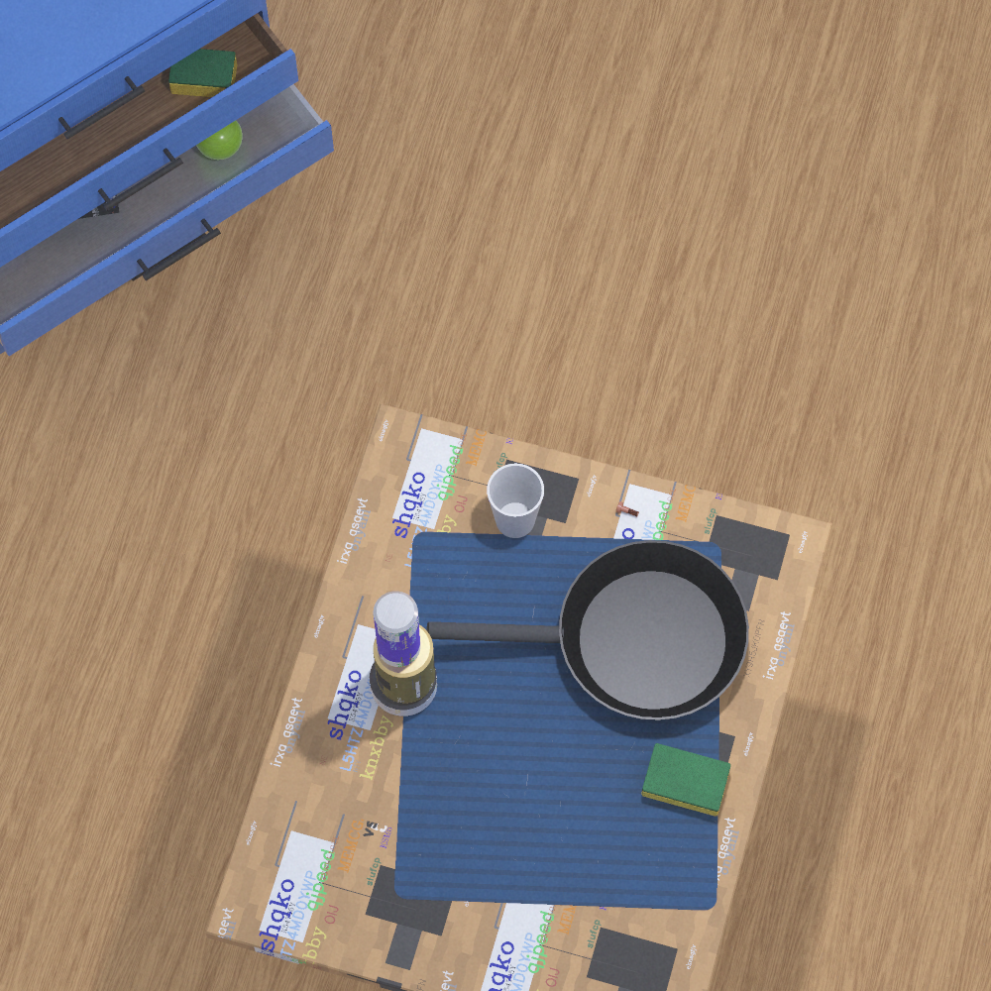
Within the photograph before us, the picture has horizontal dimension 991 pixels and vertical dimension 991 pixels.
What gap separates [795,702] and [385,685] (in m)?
1.100

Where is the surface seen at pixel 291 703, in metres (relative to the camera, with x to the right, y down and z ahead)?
(-0.258, 0.263, 3.843)

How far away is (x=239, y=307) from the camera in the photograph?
4930mm

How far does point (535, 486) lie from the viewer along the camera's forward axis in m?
3.867

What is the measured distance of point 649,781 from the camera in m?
3.774

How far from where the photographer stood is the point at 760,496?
4.805 meters

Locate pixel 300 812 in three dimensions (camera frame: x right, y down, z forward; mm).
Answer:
(-243, 395, 3790)

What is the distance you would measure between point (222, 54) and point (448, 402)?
2.161 feet

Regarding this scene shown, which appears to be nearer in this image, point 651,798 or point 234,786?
point 651,798

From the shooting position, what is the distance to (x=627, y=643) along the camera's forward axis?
3.866 meters

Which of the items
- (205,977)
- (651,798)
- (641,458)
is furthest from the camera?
(641,458)

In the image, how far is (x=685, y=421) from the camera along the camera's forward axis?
485.3 cm

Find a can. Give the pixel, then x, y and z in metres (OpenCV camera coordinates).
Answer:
[396,628], at (-0.116, 0.157, 3.584)

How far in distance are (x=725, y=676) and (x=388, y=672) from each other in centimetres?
43.7

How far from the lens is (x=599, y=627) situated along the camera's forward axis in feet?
12.711

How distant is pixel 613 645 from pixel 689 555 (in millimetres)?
150

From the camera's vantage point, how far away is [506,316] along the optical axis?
4.923 meters

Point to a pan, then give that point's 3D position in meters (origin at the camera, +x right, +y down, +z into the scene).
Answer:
[641,629], at (0.187, 0.171, 3.873)

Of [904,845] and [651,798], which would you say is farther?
[904,845]
